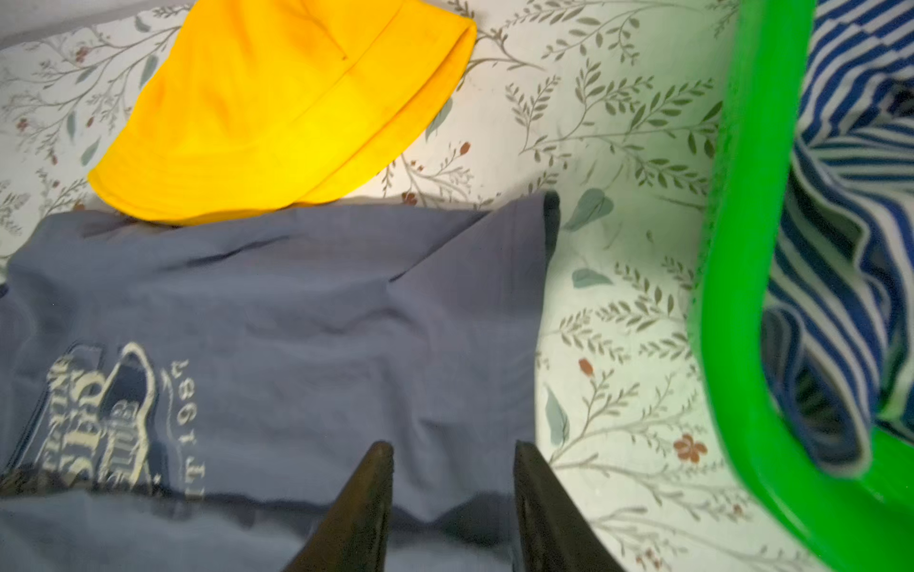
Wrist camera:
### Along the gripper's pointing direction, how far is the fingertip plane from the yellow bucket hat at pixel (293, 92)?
around 193 mm

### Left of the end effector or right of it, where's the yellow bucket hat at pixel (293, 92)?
left

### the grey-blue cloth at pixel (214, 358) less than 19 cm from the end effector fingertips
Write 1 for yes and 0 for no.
0

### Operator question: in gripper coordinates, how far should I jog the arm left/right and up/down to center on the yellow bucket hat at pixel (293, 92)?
left 115 mm / up 98 mm

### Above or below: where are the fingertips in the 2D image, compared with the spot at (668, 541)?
above

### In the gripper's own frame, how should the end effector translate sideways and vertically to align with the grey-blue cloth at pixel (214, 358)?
left 186 mm / down 72 mm

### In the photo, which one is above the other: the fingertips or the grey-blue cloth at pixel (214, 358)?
the grey-blue cloth at pixel (214, 358)

